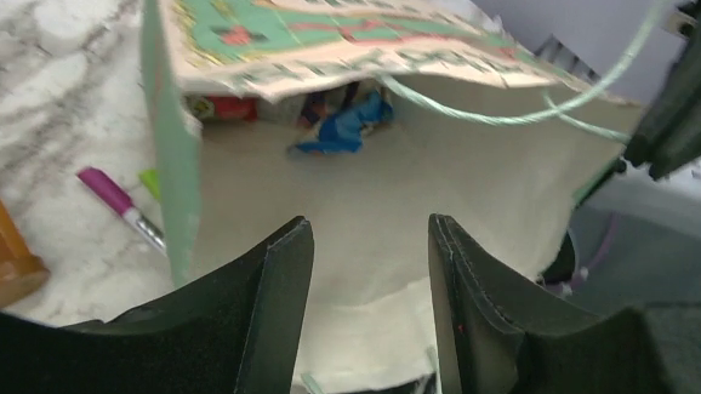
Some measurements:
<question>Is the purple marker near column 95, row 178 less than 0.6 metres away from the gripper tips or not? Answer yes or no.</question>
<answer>yes</answer>
